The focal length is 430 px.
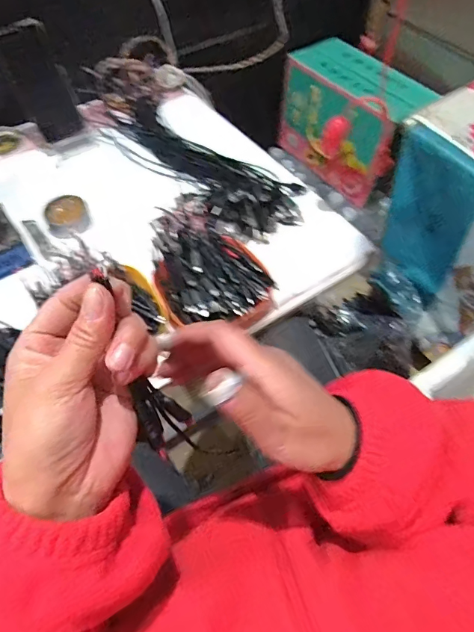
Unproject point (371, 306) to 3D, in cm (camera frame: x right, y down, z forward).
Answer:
(32.6, -2.3, 103.8)

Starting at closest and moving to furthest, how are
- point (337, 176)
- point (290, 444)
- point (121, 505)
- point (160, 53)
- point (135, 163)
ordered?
point (121, 505), point (290, 444), point (135, 163), point (160, 53), point (337, 176)

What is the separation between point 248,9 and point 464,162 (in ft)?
1.804

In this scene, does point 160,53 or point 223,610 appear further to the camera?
point 160,53

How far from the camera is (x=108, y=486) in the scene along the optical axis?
234 mm

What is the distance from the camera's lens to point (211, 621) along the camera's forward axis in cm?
26.2

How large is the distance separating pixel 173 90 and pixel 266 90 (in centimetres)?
37.7

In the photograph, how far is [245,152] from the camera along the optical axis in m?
0.726

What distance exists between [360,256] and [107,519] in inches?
19.05

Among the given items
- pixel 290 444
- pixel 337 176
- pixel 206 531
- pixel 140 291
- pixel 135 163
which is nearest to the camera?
pixel 290 444

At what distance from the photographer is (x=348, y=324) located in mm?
927

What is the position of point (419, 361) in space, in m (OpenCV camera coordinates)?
(0.439, 0.109, 1.036)

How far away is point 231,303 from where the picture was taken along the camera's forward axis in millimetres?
506

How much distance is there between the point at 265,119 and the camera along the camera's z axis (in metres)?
1.155

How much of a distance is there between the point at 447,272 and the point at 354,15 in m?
0.622

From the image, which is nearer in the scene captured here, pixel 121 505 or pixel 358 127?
pixel 121 505

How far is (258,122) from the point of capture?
1.172 meters

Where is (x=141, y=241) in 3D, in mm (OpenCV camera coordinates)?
(-134, -104, 602)

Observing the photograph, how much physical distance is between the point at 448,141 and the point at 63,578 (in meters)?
0.778

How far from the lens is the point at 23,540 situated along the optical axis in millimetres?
203

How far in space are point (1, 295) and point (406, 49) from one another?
942 mm

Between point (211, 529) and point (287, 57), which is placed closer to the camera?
point (211, 529)

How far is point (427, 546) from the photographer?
27.6 centimetres
